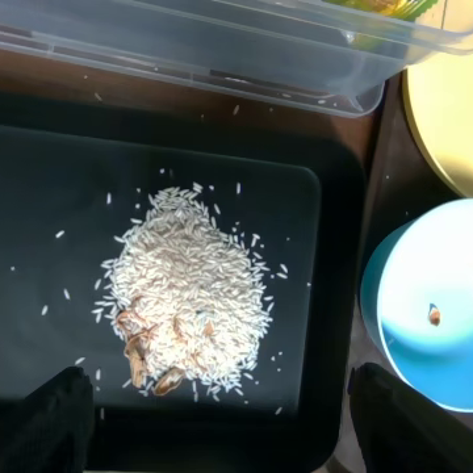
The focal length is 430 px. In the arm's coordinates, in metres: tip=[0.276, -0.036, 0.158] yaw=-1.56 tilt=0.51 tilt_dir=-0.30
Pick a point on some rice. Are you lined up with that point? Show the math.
Rice: at (185, 273)
Spot straight below the gripper: (171, 301)
Offset right in the image: about 0.008 m
Offset up in the image: about 0.017 m
Image right, in the arm's axes = (cos(yaw), sin(yaw)) = (cos(-1.56), sin(-1.56)) = (0.011, -1.000)
Image up, in the arm's axes = (-sin(yaw), cos(yaw)) = (1.000, 0.011)
Move = offset right * image right + offset up * image up = 0.008 * (0.011, -1.000) + 0.017 * (1.000, 0.011) = (0.017, -0.008) m
Goal = tip + move = (0.276, -0.036) + (0.017, -0.008) = (0.293, -0.044) m
Distance to move = sqrt(0.017^2 + (-0.008)^2) = 0.019 m
Lined up (within 0.02 m)? 0.019 < 0.02, so yes
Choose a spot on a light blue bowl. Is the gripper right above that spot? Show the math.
Light blue bowl: at (469, 262)
Spot straight below the gripper: (171, 301)
Offset right in the image: about 0.194 m
Offset up in the image: about 0.024 m
Image right, in the arm's axes = (cos(yaw), sin(yaw)) = (cos(-1.56), sin(-1.56)) = (0.011, -1.000)
Image up, in the arm's axes = (-sin(yaw), cos(yaw)) = (1.000, 0.011)
Move = offset right * image right + offset up * image up = 0.194 * (0.011, -1.000) + 0.024 * (1.000, 0.011) = (0.026, -0.194) m
Goal = tip + move = (0.276, -0.036) + (0.026, -0.194) = (0.302, -0.230) m
Distance to move = sqrt(0.026^2 + (-0.194)^2) = 0.196 m
Lined up (within 0.02 m)? 0.196 >= 0.02, so no
